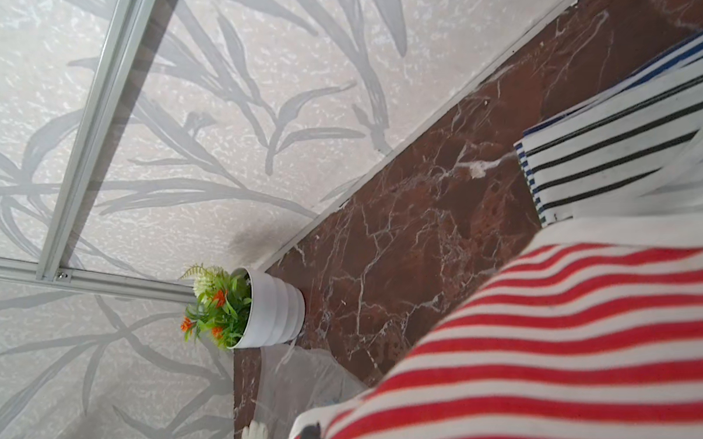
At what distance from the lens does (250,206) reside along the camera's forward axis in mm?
712

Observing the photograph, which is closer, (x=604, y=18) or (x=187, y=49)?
(x=604, y=18)

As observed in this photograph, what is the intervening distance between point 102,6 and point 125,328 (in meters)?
0.65

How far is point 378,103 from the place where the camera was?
562 millimetres

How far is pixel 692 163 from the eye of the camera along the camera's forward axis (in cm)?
31.4

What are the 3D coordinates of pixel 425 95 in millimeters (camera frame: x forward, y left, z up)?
(560, -101, 163)

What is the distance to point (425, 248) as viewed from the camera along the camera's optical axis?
0.52 metres

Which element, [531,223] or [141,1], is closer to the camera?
[141,1]

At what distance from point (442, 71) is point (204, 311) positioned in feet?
1.58

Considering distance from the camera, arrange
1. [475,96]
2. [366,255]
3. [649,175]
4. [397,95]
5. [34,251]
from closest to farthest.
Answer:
[649,175], [475,96], [397,95], [366,255], [34,251]

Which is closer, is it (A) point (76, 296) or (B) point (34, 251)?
(B) point (34, 251)

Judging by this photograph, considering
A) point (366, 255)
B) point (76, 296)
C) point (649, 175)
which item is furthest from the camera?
point (76, 296)

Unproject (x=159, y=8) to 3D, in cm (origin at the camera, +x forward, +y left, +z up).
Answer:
(40.2, 20.4, 20.8)

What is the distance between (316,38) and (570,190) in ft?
1.03

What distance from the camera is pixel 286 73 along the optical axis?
1.629 feet

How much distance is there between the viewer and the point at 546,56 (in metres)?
0.45

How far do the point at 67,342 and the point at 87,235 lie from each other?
0.716 feet

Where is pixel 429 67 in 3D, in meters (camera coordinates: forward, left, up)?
(0.522, -0.100, 0.186)

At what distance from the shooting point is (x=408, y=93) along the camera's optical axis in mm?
553

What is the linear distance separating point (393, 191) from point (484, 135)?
151 millimetres

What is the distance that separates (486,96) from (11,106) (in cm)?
59.0

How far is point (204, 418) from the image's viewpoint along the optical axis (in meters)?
0.85

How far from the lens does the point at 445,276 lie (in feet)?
1.60
